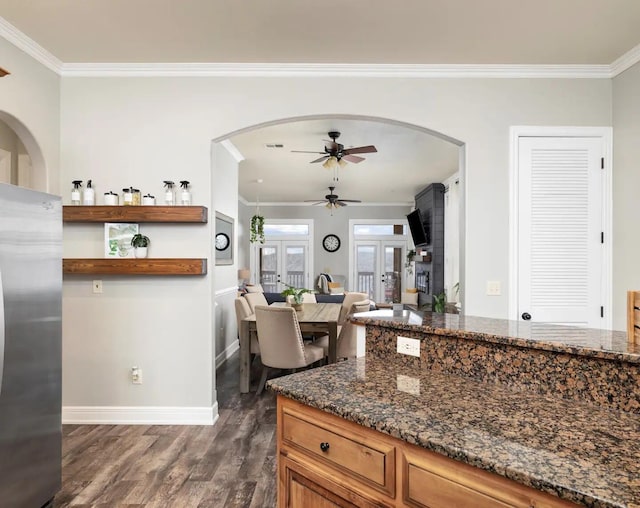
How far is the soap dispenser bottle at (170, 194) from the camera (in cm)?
319.1
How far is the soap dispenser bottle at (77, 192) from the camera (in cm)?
317.0
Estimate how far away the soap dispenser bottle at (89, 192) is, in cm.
316.2
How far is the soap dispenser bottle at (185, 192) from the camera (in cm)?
318.8
